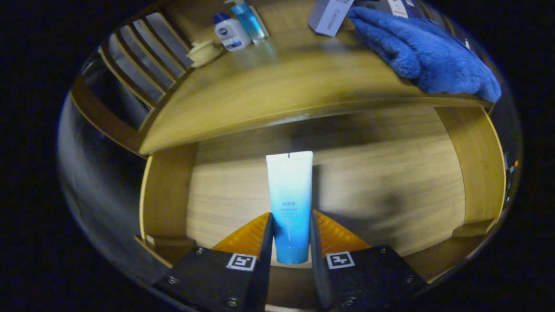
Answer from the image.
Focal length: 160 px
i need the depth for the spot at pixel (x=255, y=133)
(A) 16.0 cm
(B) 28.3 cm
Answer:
(B)
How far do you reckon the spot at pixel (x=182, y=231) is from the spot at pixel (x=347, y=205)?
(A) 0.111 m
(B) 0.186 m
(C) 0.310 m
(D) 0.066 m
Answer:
(C)
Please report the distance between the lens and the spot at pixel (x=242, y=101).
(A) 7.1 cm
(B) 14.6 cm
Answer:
(B)
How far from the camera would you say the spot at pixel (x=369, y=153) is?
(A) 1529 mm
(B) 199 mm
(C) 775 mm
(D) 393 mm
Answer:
(B)
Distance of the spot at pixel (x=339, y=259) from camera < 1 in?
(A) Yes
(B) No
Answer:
(B)
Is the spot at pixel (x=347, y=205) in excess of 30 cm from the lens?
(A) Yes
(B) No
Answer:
(B)
